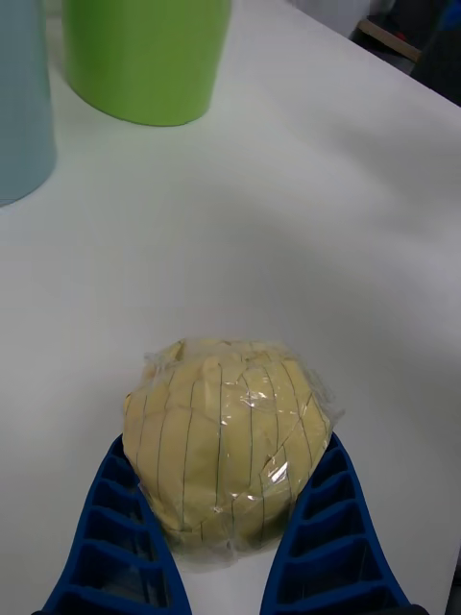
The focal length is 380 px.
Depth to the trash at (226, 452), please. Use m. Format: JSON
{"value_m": 0.095}
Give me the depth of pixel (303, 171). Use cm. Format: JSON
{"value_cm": 40.0}
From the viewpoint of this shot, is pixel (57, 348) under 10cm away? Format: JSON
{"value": false}
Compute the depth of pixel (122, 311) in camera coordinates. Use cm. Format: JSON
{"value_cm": 25.3}
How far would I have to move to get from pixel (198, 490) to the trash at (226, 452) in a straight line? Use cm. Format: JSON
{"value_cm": 1.2}
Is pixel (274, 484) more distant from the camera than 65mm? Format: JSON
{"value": true}
